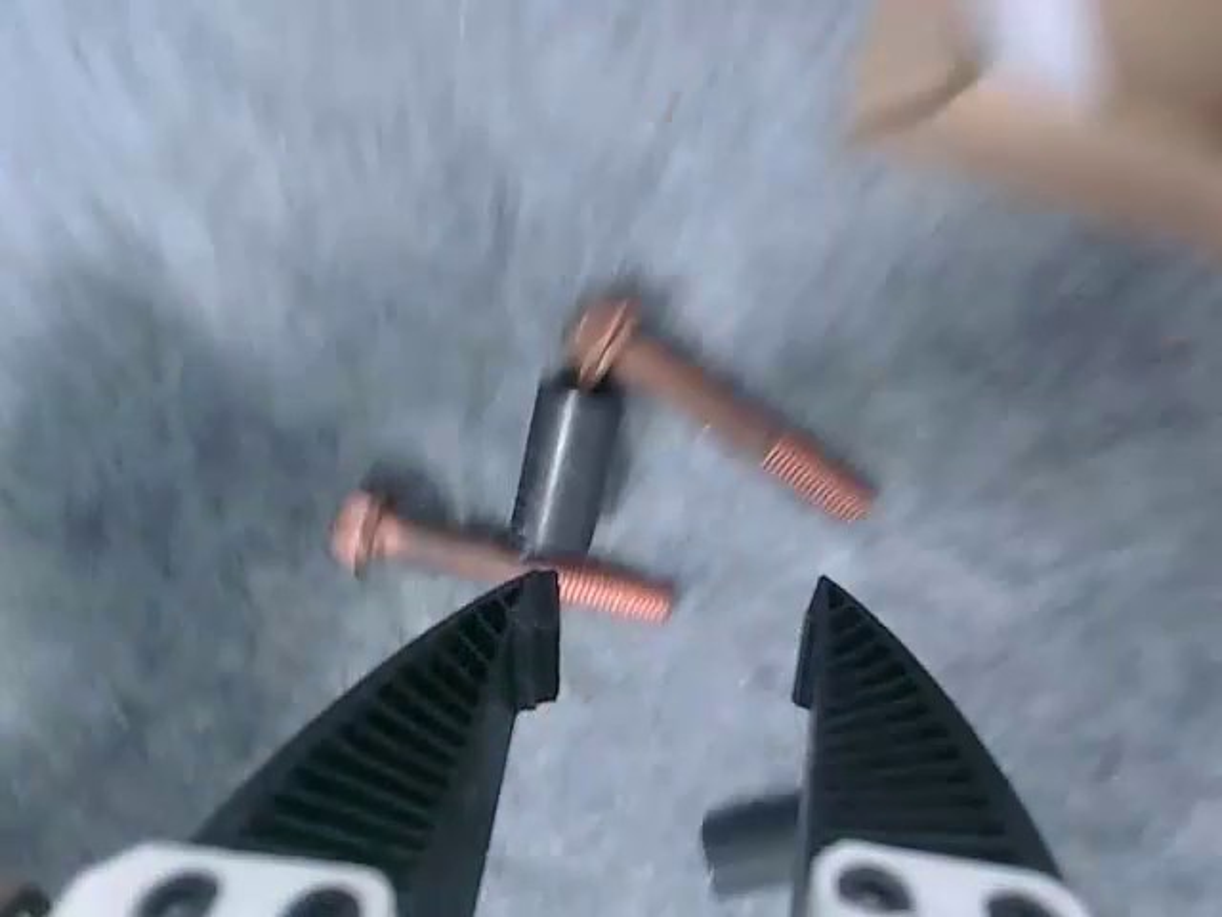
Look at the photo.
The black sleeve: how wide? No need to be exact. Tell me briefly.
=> Maybe 18 mm.
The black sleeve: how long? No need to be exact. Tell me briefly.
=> Probably 36 mm.
